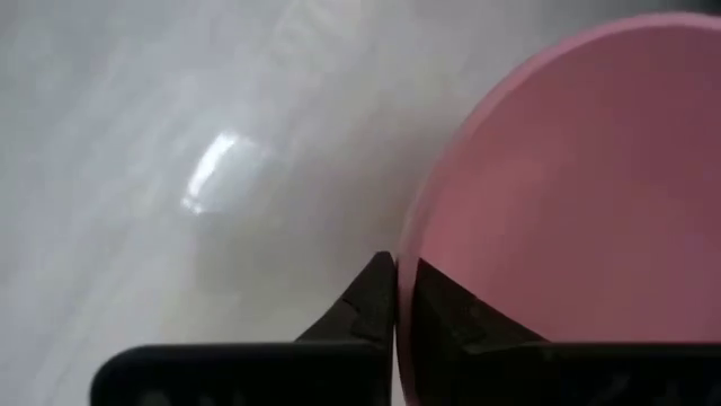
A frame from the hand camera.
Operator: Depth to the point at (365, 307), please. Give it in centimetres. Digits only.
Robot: 7.1
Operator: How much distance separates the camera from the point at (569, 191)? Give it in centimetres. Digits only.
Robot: 12.5
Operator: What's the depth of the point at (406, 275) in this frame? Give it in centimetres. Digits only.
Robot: 8.9
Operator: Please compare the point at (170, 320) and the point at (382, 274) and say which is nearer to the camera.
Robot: point at (382, 274)
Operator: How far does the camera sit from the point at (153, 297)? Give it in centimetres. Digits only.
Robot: 15.1
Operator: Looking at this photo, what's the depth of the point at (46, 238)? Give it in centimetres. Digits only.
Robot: 14.3
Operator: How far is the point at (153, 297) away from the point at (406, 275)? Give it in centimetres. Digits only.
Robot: 11.8
